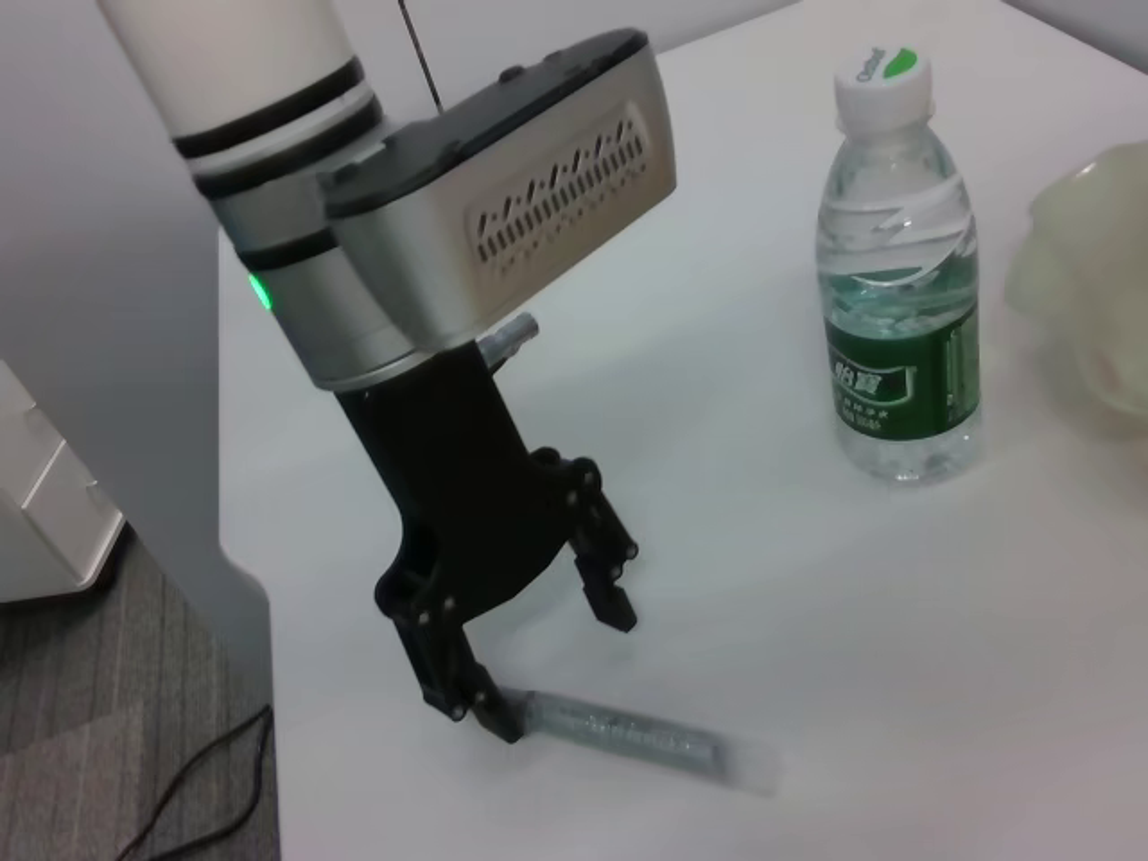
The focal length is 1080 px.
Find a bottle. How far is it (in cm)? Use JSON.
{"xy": [894, 223], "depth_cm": 39.7}
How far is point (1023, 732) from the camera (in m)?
0.375
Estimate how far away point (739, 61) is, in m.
0.829
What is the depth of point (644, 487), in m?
0.510
